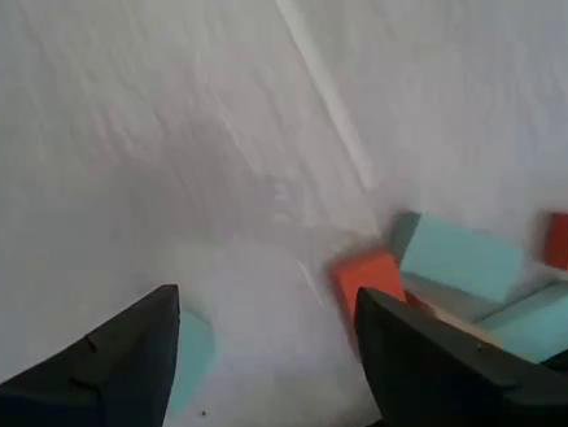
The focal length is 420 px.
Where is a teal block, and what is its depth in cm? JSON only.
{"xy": [195, 357], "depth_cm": 22.5}
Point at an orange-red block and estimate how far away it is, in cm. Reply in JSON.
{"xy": [367, 278], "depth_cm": 21.2}
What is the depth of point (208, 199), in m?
0.214
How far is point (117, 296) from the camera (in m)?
0.221
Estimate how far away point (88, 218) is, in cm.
21.2
